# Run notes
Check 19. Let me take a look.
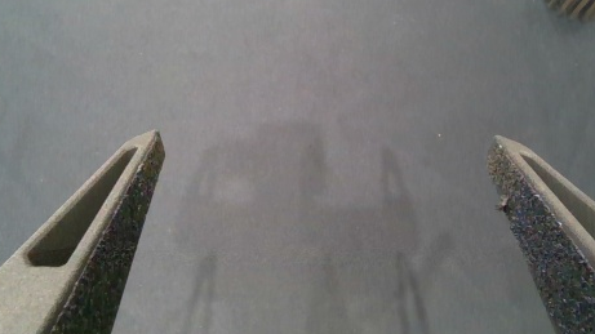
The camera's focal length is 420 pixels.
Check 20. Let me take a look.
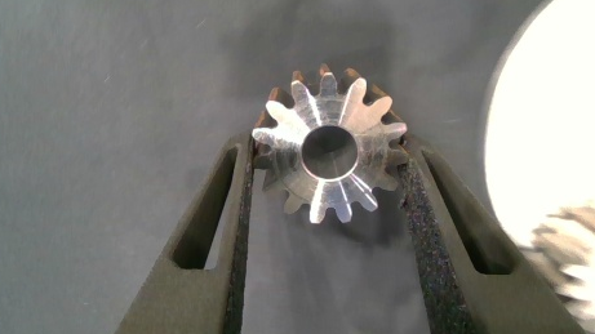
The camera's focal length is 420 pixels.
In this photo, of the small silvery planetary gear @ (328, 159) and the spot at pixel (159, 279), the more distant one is the small silvery planetary gear @ (328, 159).
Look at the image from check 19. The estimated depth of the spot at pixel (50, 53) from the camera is 10.9 inches.
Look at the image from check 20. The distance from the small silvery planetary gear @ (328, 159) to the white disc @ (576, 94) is 3.8 inches.
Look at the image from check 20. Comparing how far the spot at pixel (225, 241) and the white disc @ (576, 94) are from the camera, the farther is the white disc @ (576, 94).
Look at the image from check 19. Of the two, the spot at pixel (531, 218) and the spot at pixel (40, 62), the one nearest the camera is the spot at pixel (531, 218).
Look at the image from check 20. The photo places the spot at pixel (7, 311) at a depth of 7.0 inches.
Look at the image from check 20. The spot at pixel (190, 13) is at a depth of 5.7 inches.
